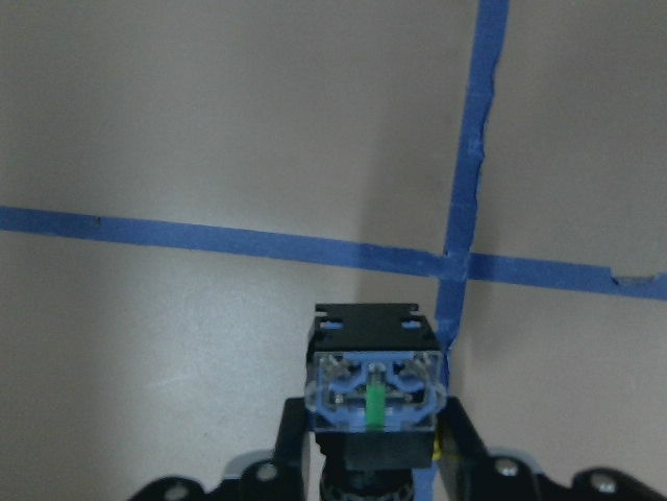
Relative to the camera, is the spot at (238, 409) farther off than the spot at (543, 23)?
Yep
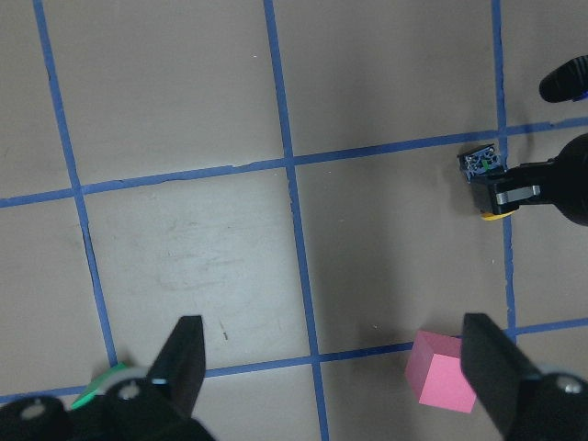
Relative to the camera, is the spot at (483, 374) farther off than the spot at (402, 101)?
Nope
